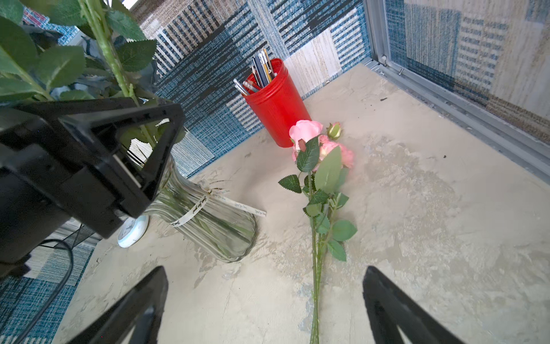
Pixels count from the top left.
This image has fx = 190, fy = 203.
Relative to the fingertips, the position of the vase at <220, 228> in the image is higher.
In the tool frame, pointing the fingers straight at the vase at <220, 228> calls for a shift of 3.4 inches left and 5.4 inches down.
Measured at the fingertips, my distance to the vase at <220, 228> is 9.7 inches.
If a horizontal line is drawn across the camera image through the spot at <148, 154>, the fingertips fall below it.
